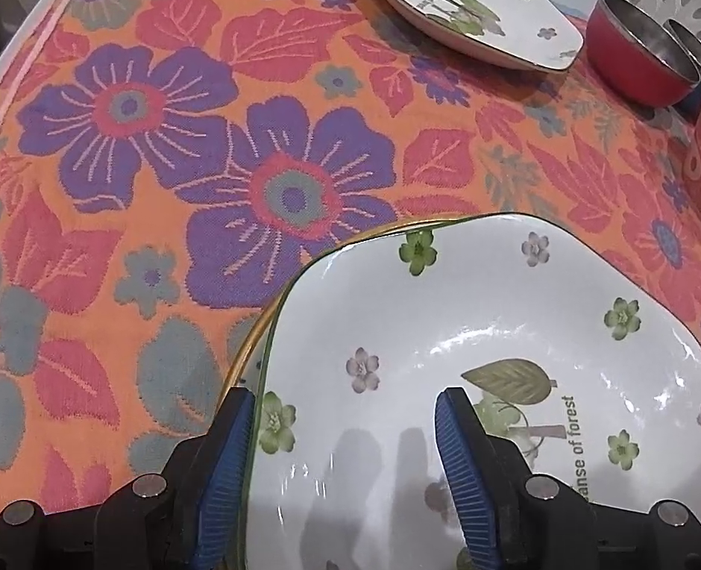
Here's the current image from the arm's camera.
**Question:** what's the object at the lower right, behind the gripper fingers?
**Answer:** It's a white plate decorated with small flowers and a leaf design.

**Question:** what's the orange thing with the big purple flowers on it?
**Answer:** a patterned tablecloth

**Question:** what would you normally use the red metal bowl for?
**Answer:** holding or serving food

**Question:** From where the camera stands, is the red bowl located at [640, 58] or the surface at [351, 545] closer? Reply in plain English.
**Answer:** Looking at the red bowl located at [640, 58] and the surface at [351, 545], what sits nearer the lens is the surface at [351, 545].

